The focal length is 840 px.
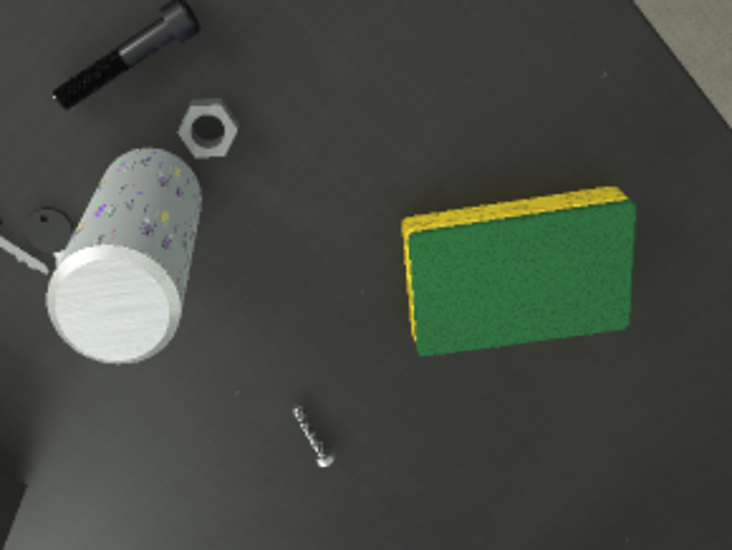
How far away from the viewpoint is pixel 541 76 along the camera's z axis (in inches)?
17.26

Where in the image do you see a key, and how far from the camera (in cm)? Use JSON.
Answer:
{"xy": [49, 230], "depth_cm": 43.8}

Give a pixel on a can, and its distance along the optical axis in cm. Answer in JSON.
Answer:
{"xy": [129, 261], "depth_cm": 31.1}

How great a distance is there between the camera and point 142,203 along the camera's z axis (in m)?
0.356

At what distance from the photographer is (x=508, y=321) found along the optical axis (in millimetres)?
465

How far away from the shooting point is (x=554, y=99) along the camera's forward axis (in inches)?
17.48

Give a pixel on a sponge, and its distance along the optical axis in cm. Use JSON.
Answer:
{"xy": [521, 271], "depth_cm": 45.3}

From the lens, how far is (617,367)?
0.517 m

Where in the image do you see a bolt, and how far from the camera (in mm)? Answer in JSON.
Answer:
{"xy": [129, 51], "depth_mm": 394}

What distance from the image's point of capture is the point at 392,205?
1.502 ft

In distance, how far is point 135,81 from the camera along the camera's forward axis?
41.4 cm

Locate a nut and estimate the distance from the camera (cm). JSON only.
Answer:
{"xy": [195, 140], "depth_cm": 42.1}
